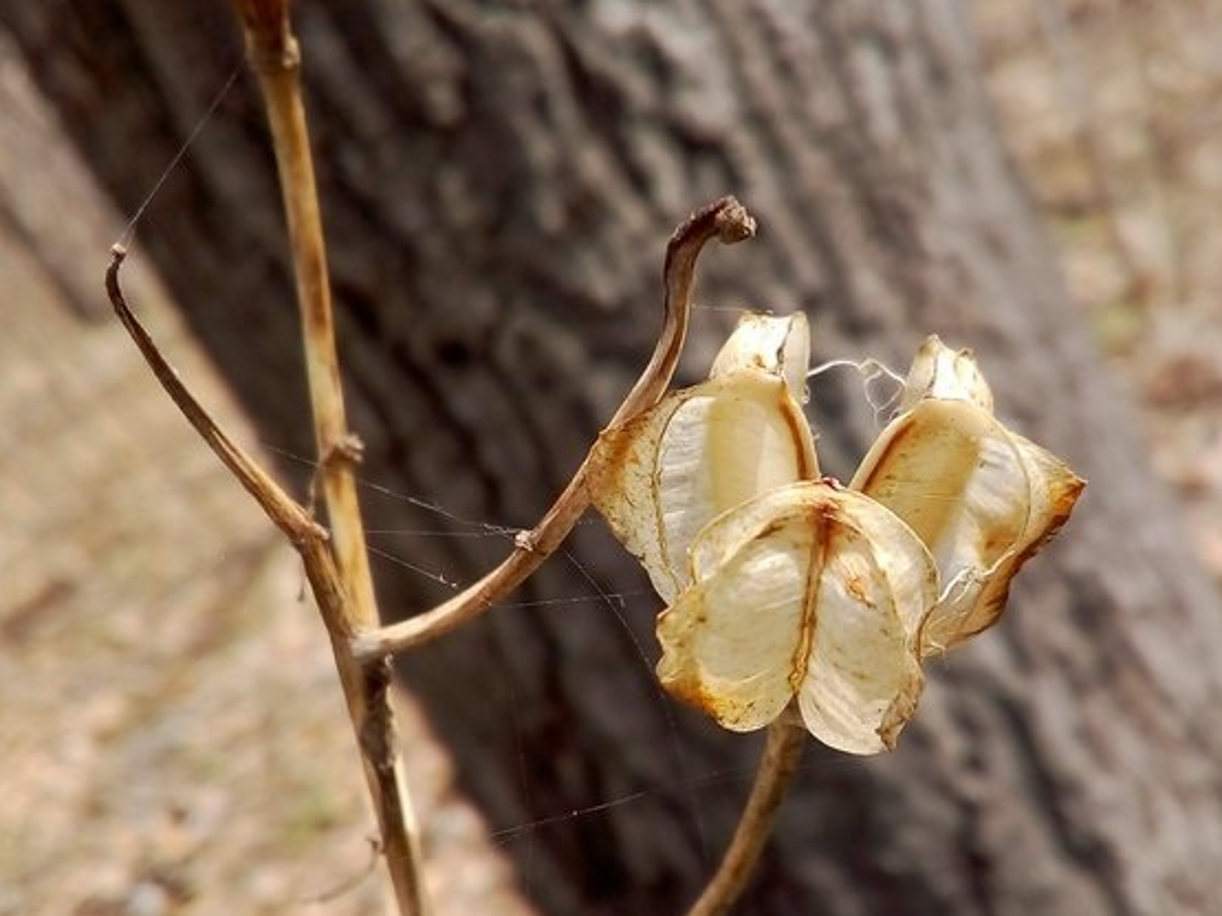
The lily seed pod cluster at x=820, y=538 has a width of 3 cm.
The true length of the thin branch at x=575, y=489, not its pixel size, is 4 cm.
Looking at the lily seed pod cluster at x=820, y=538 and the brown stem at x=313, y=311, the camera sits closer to the lily seed pod cluster.
